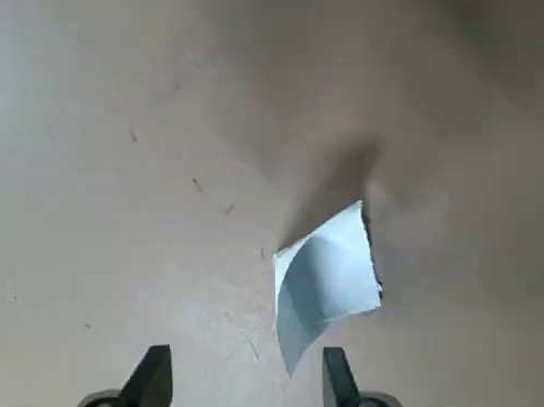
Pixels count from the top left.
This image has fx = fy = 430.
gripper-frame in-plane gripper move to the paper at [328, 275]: 0.036 metres to the right and 0.018 metres up
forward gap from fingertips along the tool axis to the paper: 0.055 metres
